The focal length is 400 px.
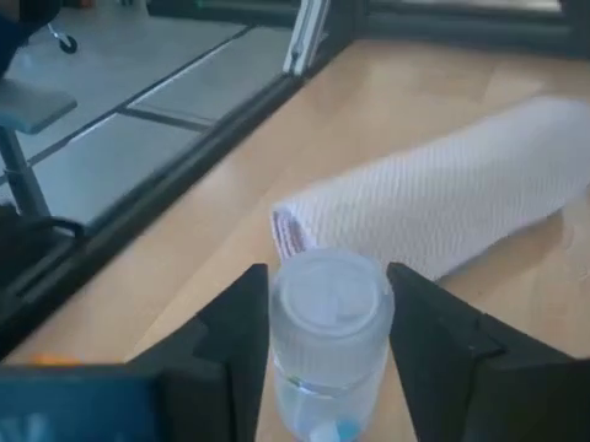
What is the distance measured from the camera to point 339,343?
0.09 meters

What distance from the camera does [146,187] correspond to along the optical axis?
0.24 m

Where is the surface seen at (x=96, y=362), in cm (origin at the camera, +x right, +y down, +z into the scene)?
(-8.0, 5.7, 15.7)

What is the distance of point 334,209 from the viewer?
0.14 metres

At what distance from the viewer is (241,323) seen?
70mm

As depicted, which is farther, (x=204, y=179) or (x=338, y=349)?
(x=204, y=179)

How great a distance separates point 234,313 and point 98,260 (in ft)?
0.51

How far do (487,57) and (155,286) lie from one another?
1.118 feet

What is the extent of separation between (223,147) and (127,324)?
141mm

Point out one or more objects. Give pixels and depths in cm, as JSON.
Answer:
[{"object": "white cap", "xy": [328, 322], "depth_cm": 8.9}, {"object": "white roll", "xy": [451, 203], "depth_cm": 15.3}]

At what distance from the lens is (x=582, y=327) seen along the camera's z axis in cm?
15.3

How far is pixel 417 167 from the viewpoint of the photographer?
0.16 m

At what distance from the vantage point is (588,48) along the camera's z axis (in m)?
0.33

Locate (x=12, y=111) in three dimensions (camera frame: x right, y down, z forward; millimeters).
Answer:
(-405, -158, 557)

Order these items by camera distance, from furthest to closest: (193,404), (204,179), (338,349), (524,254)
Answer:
(204,179), (524,254), (338,349), (193,404)

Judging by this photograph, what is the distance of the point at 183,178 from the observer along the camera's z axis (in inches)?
9.65

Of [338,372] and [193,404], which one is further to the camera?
[338,372]

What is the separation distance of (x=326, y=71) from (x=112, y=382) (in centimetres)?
36.1
